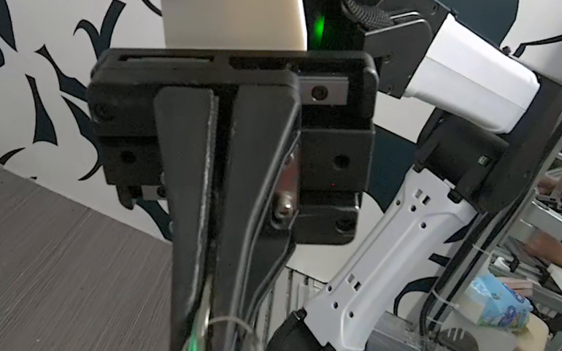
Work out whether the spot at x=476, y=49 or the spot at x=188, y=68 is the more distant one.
the spot at x=476, y=49
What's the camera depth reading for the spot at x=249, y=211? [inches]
5.3 inches
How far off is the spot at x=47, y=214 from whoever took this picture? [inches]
28.3 inches
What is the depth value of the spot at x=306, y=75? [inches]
6.9 inches
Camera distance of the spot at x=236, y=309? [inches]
4.7 inches
